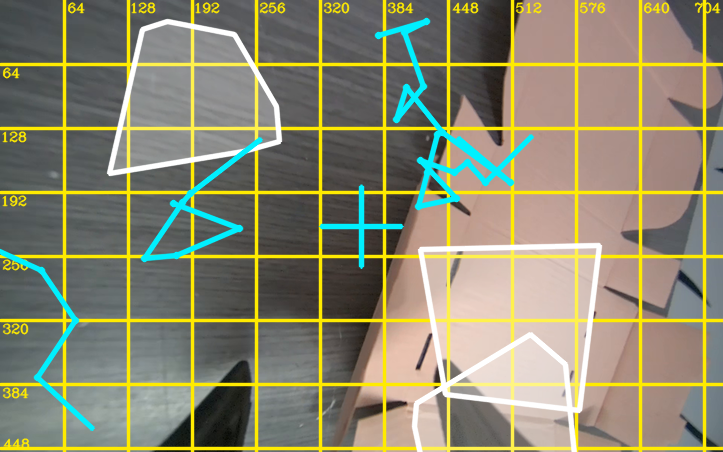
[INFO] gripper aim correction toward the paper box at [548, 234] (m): right: 0.13, then up: 0.01
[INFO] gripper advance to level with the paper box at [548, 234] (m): 0.08
